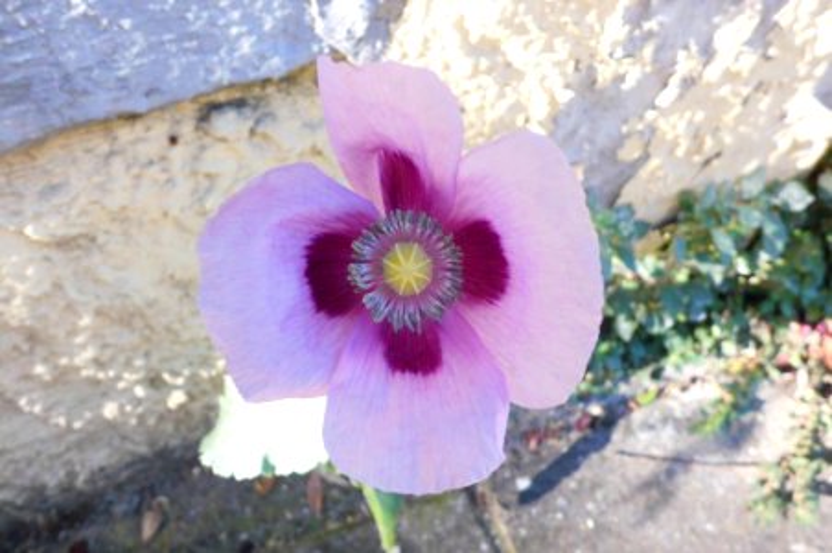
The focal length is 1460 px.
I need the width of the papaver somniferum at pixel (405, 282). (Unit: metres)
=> 0.102 m
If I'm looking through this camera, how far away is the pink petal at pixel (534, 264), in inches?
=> 12.7 in
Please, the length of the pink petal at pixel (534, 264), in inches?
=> 2.4 in
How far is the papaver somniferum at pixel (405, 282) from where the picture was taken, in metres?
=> 0.359 m
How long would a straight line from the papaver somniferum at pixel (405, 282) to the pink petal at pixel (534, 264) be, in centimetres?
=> 4.7 cm
